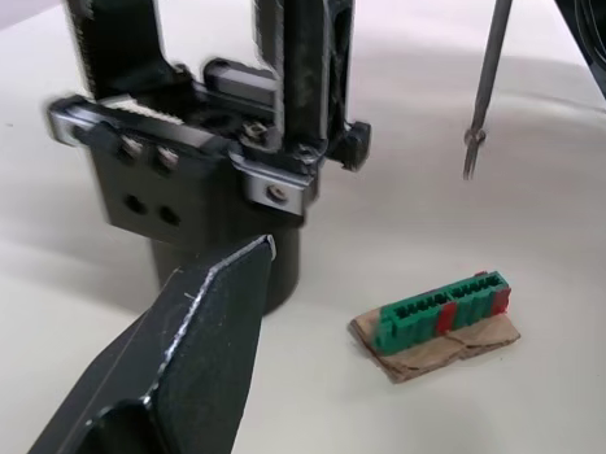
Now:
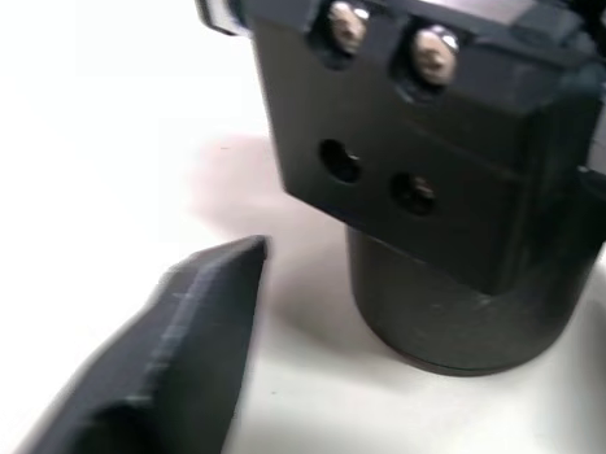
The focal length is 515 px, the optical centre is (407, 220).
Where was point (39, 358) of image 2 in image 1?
out of view
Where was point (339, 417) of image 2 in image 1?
hidden
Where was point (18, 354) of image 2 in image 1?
out of view
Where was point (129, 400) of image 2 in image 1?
on the gripper
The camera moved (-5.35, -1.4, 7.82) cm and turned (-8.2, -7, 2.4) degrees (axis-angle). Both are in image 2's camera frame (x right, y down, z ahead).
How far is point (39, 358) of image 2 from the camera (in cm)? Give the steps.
In image 1: out of view, so can't triangulate
Estimated depth: about 9.2 cm
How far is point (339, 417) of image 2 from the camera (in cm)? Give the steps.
In image 1: hidden, so can't triangulate
Estimated depth: about 8.7 cm
